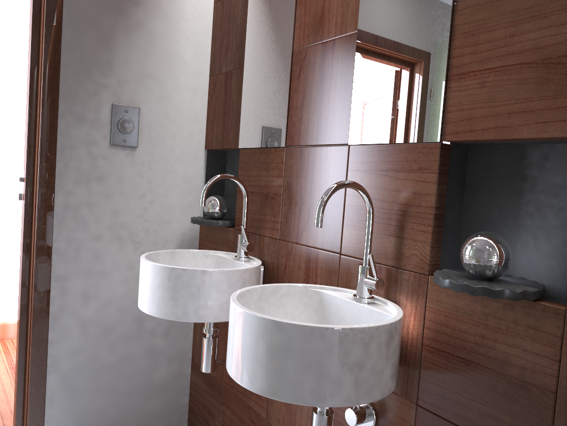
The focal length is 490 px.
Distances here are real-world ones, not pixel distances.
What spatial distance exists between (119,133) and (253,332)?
4.02 feet

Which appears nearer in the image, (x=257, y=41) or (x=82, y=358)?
(x=257, y=41)

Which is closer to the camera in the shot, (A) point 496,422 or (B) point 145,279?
(A) point 496,422

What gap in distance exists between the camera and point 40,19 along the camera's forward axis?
1835 millimetres

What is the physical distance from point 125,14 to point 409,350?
1.63 meters

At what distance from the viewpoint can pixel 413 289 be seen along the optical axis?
121 centimetres

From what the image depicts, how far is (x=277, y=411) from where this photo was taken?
1.68m

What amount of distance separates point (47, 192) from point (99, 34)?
25.1 inches

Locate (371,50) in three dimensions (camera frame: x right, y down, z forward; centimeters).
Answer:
(24, -45, 135)

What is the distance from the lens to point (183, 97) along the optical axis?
6.91ft

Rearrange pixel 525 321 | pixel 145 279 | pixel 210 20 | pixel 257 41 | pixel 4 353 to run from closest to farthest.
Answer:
pixel 525 321, pixel 145 279, pixel 257 41, pixel 210 20, pixel 4 353

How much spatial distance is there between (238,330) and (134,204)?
1114mm

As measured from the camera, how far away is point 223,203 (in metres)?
2.03

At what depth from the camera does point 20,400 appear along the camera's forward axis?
1.92 metres

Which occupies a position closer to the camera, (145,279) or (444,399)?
(444,399)

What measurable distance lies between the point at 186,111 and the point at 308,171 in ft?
2.64

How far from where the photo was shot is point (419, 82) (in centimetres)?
121

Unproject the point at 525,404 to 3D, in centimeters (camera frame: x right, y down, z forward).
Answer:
(48, 38, 98)

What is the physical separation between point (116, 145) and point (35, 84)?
358mm

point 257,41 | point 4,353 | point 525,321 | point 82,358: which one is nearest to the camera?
point 525,321

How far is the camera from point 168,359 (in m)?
2.18

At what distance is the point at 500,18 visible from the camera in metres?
1.04

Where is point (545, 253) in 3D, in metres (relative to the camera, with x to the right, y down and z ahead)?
(0.57, 0.09, 1.07)
